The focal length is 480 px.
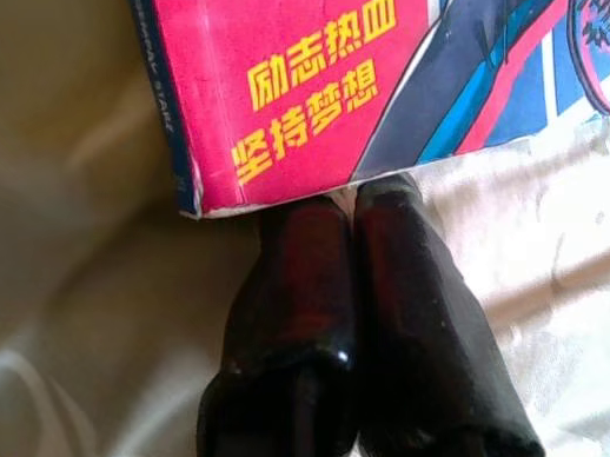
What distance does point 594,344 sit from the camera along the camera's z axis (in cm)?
11.6

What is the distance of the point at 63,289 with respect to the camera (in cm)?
8.1

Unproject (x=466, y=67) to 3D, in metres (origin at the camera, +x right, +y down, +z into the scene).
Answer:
(0.028, -0.027, 0.079)

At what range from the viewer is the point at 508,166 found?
0.322 feet

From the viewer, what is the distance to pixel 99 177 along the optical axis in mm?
76

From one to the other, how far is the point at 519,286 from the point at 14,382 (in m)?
0.10

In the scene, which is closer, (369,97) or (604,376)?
(369,97)

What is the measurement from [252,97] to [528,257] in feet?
0.25

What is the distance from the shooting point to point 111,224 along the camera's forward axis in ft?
0.26

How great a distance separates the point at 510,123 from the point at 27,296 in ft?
0.30

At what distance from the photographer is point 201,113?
2.44 inches

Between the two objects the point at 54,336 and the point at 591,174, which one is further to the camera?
the point at 591,174

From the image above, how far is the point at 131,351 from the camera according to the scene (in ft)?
0.28

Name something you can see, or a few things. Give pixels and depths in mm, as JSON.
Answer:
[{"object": "book", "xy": [412, 65], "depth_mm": 74}]

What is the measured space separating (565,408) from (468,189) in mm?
68

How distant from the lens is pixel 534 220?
0.346 feet

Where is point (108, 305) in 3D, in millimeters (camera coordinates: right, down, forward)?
(-34, 13, 83)

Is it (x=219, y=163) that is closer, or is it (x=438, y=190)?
(x=219, y=163)
